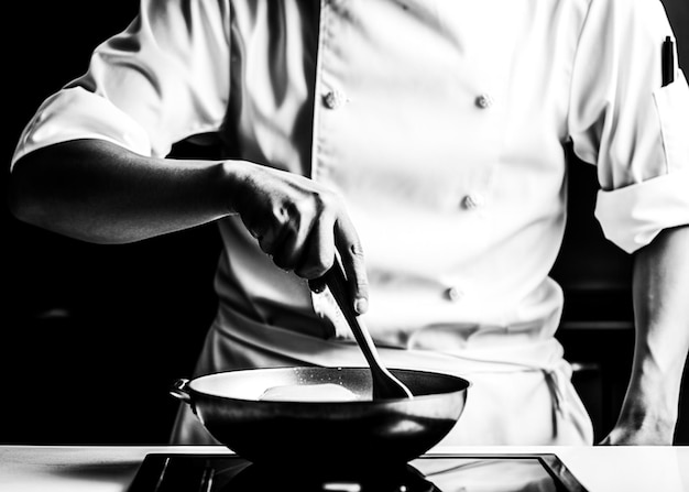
Say which is nearer to the lens: the black frying pan or point x=236, y=168.
[1] point x=236, y=168
[2] the black frying pan

2

Find the real distance, not the image one, between the black frying pan located at x=325, y=418 and point x=236, y=168.
[1] 0.4 m
[2] 0.6 m
[3] 0.3 m

1

Estimate how far from the lens point x=75, y=116 is.
[1] 2.0 m
[2] 1.1 m

1

What depth does the camera see point x=223, y=184 at?
[1] 0.9 m
[2] 1.7 m
[3] 3.3 m
[4] 6.3 m

2

Find the depth of point x=100, y=113.
[1] 3.4 m
[2] 2.0 m

2

Distance of point x=223, y=184 relative to point x=75, y=116?
[1] 0.2 m
[2] 0.4 m

2

